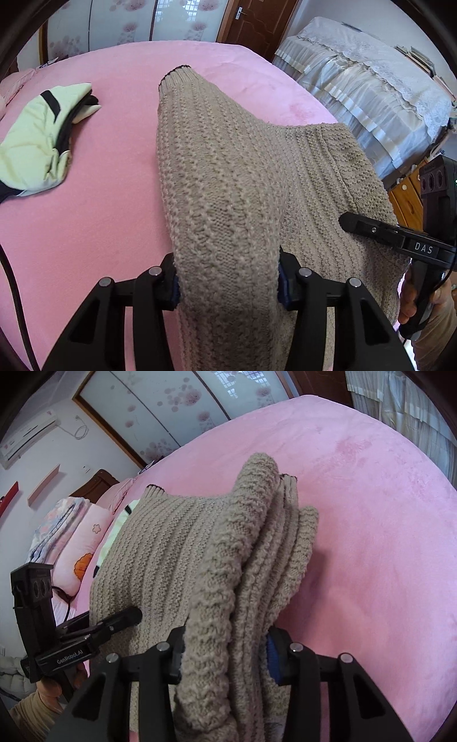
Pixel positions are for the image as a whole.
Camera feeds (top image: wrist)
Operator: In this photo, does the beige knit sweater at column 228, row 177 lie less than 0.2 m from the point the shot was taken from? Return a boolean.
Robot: true
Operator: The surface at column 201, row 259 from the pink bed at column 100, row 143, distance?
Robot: 0.285 m
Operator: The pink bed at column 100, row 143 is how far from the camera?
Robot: 0.236 m
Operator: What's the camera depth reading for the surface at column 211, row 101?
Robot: 0.141 m
